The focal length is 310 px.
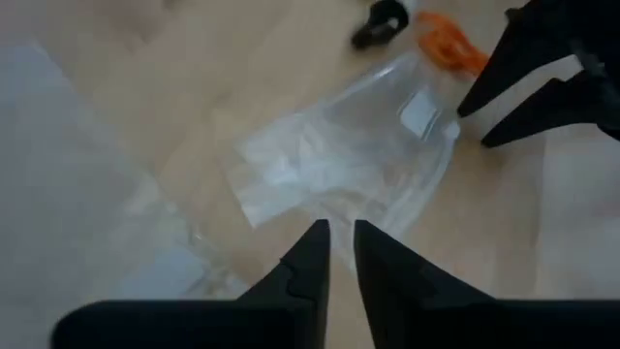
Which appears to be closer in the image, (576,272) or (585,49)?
(585,49)

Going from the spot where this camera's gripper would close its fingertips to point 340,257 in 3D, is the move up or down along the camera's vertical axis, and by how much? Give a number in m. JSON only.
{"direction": "down", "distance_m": 0.025}

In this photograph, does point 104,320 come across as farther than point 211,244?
No

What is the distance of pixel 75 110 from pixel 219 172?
69 millimetres

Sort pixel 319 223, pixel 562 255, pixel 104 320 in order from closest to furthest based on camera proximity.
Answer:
pixel 104 320
pixel 319 223
pixel 562 255

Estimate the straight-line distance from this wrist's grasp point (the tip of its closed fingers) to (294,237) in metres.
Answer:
0.060

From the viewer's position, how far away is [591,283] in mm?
265

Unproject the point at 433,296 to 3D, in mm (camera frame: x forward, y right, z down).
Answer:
(57, 22, 22)

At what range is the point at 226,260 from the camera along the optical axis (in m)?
0.147

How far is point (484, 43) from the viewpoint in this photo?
1.025ft

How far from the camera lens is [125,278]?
0.129m

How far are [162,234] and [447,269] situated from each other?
17.1 centimetres

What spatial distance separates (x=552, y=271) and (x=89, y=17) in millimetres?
354

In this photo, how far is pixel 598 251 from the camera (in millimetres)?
285

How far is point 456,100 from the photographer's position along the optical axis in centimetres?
26.3

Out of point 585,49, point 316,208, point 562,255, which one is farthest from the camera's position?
point 562,255

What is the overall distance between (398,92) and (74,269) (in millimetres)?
219

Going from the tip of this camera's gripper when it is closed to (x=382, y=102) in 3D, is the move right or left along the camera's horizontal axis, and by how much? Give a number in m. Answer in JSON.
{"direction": "right", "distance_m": 0.040}

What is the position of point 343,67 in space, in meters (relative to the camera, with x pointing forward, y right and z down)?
(0.218, 0.022, -0.076)

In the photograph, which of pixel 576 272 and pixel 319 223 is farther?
pixel 576 272

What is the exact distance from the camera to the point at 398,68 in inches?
9.58

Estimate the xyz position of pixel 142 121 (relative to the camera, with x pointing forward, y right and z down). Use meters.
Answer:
(0.150, -0.082, -0.027)

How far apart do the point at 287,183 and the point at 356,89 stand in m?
0.089

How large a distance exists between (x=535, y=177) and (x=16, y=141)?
35.5 centimetres

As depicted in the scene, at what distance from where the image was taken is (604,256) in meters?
0.287

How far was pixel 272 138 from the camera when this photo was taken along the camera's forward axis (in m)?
0.178

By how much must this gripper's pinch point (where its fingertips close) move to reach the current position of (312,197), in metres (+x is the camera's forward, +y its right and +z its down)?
(0.068, -0.010, -0.008)
